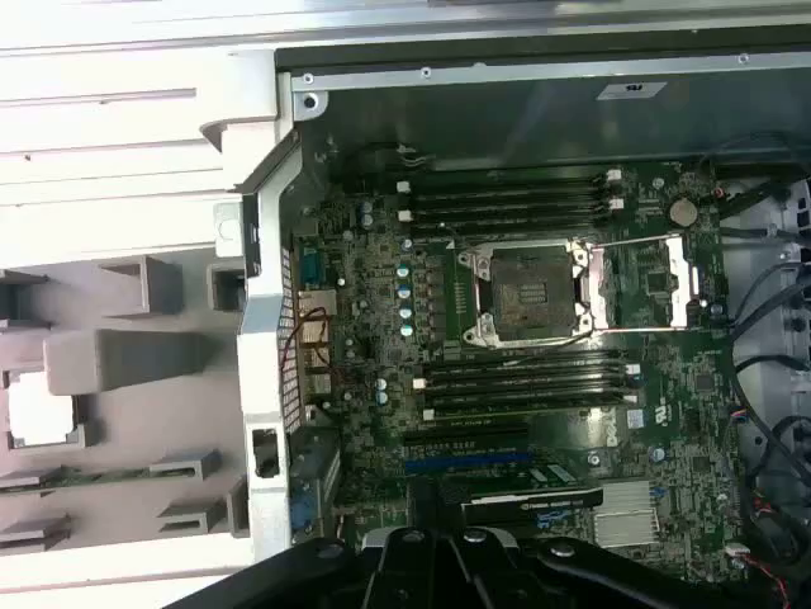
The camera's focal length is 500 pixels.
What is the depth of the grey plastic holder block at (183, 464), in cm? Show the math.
True size ~ 4.5 cm
Opposite edges: (151, 464), (219, 464)
Apparent size = 219 - 151 = 68 px
Depth = focal length * true size / apparent size = 500 * 4.5 / 68 = 33.1 cm
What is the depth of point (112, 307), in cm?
36.5
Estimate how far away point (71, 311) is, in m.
0.365
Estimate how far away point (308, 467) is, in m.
0.260
